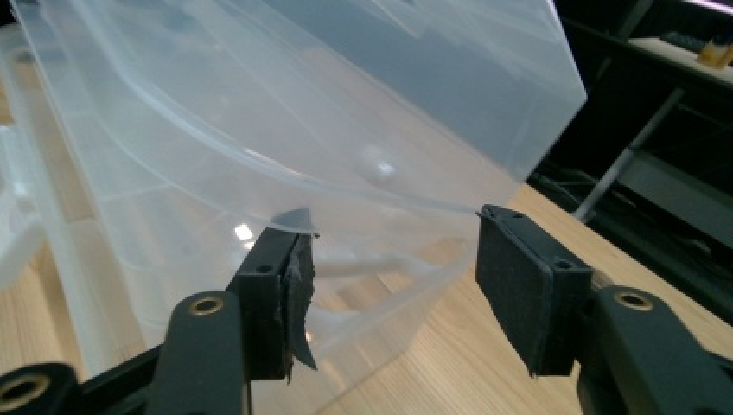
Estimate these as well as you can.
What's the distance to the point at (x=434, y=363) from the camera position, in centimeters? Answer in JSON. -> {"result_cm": 25.8}
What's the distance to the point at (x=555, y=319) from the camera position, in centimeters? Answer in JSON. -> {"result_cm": 7.2}
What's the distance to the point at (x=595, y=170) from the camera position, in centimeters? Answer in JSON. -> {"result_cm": 182.1}
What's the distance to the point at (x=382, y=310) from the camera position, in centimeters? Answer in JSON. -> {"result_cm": 17.3}
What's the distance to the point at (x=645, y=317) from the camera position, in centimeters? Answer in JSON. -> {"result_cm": 6.2}
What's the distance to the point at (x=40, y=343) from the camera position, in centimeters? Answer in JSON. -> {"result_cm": 21.4}
